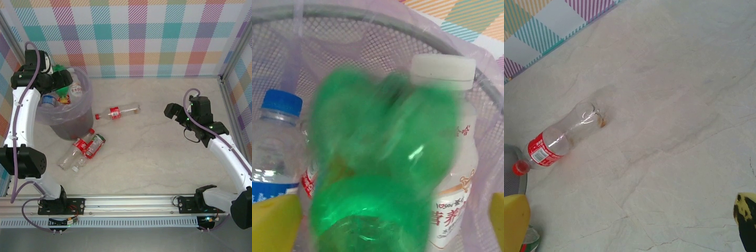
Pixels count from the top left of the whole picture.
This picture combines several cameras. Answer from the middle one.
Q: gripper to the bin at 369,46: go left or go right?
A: left
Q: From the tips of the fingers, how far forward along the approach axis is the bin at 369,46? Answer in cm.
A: 9.5 cm
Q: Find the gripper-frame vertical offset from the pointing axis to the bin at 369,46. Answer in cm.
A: up: 5.9 cm
